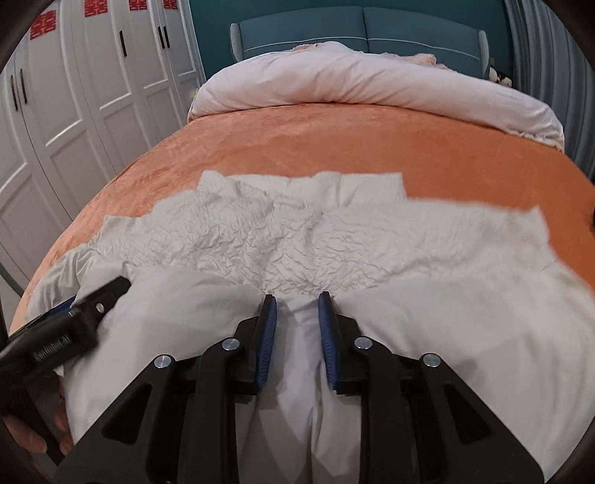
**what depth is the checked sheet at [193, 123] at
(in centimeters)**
There isn't a checked sheet in this view.

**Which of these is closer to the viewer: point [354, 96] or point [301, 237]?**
point [301, 237]

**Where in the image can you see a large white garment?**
[297, 238]

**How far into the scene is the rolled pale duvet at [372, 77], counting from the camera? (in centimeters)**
approx. 57.5 cm

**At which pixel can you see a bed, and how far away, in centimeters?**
[297, 148], 40.9 cm

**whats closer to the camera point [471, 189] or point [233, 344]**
point [233, 344]

